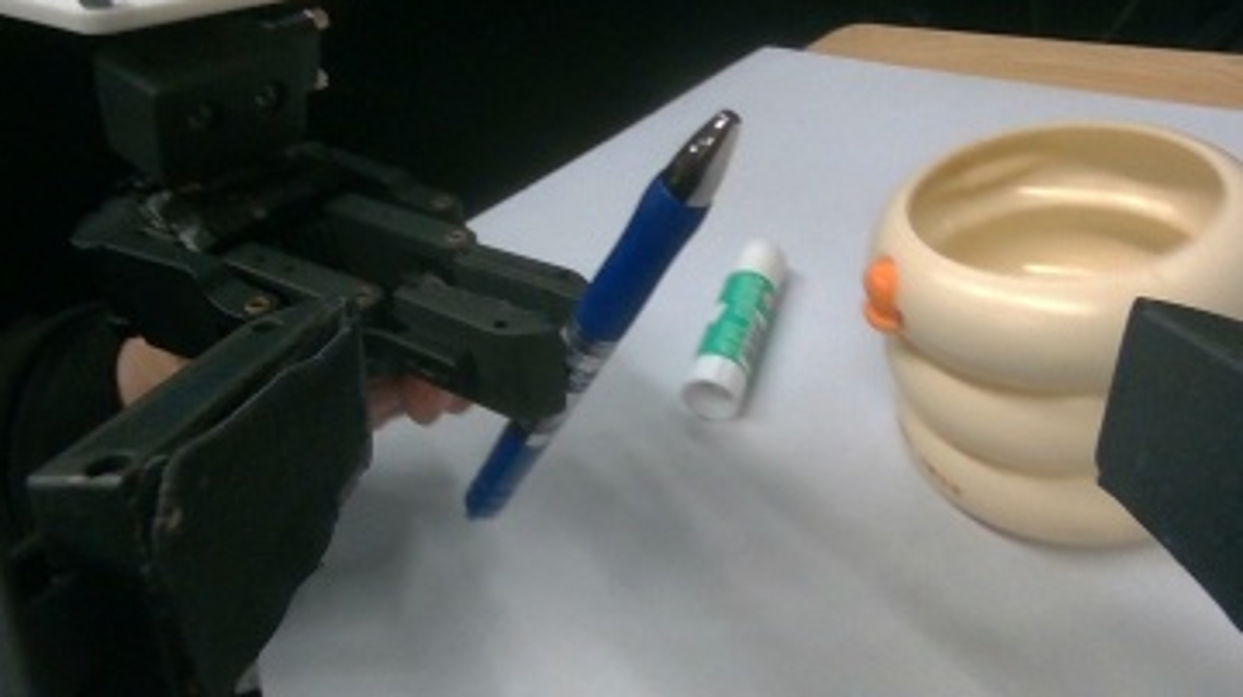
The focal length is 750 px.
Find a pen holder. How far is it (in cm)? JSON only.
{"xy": [1075, 219], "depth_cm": 25.0}
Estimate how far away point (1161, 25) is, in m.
1.425
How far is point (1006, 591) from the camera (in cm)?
22.3
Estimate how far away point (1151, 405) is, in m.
0.079
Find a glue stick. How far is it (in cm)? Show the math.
Location: (733, 336)
Edges: (712, 321), (764, 341)
Size in the image = √((764 - 712)² + (341 - 321)²) = 56 px
Physical size ≈ 2.4 cm
Depth = focal length × physical size / size in the image = 750 × 2.4 / 56 = 32.1 cm
